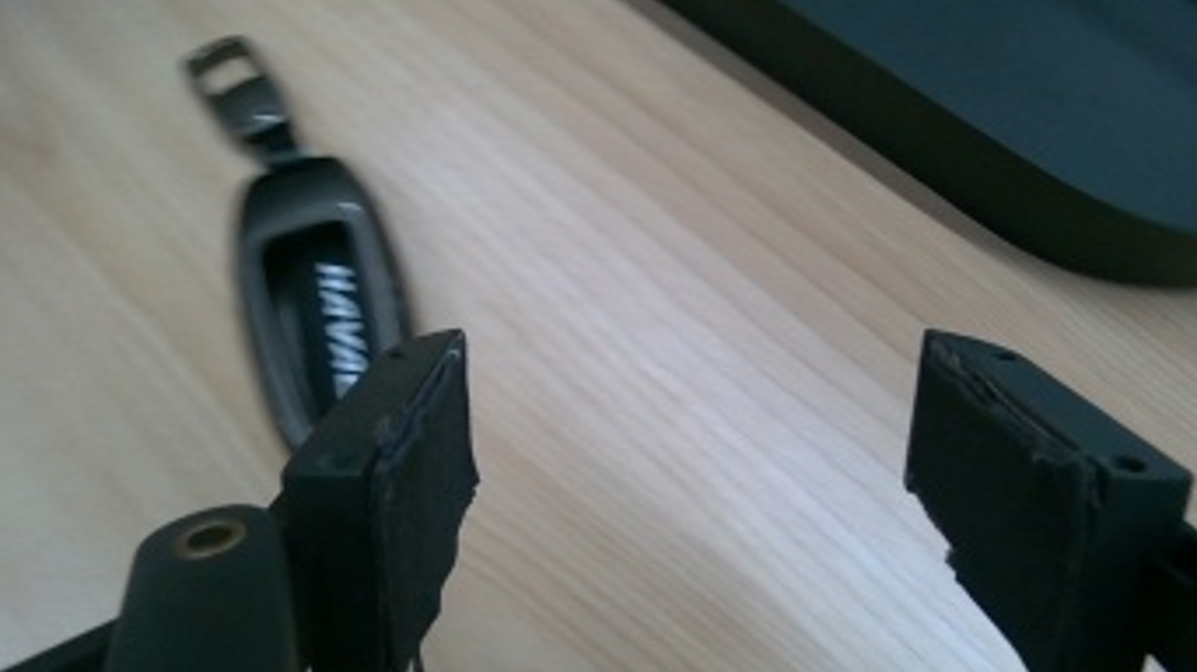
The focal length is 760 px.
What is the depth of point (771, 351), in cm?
20.0
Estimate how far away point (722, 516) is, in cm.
18.4
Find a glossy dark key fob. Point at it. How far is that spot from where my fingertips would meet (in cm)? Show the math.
Where the fingertips would meet: at (685, 383), depth ≈ 11.2 cm
Glossy dark key fob: at (313, 257), depth ≈ 19.3 cm
Ahead = object depth - fingertip depth = 19.3 - 11.2 = 8.1 cm
Right of the fingertips ≈ -8.8 cm
Down from the fingertips ≈ -2.7 cm
Distance = √(ahead² + right² + down²) = √(8.1² + (-8.8)² + (-2.7)²) = 12.3 cm
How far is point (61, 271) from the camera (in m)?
0.210
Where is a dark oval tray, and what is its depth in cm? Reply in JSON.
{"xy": [1104, 71], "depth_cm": 22.9}
